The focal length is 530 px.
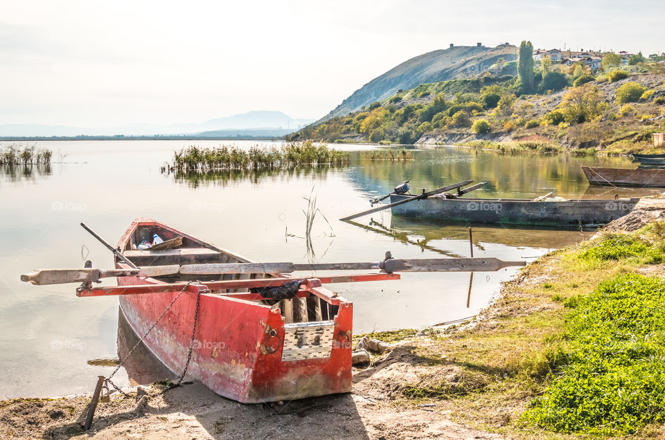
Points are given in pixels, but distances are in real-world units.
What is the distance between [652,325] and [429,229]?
44.9 feet

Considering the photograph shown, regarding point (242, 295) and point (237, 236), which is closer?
point (242, 295)

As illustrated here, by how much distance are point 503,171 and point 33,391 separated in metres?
42.1

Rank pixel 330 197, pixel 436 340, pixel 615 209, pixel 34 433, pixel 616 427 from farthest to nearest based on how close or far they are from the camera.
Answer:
1. pixel 330 197
2. pixel 615 209
3. pixel 436 340
4. pixel 34 433
5. pixel 616 427

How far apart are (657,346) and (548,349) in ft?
3.63

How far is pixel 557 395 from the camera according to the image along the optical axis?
5195 mm

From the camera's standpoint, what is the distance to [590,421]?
4.70 meters

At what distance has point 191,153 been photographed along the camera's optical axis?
3981 centimetres

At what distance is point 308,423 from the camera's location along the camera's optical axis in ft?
18.2

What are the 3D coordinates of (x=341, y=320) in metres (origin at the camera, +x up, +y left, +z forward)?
(-1.14, -0.10, 6.05)

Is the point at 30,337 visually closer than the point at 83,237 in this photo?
Yes

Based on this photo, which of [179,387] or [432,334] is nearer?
[179,387]

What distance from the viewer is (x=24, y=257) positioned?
15.6 meters

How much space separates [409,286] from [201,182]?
86.5ft

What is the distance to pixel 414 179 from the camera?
126 feet

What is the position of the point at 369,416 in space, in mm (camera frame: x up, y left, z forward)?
(-2075, -392, 5652)

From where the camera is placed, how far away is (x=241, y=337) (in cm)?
604

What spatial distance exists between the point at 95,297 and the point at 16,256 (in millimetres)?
5714

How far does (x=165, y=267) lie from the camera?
7.26 m

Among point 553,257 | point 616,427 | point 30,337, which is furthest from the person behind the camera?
point 553,257

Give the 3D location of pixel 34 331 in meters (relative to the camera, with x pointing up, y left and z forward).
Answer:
(-2.06, 5.47, 9.84)

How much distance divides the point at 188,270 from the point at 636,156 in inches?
1490

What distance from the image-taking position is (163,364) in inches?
319
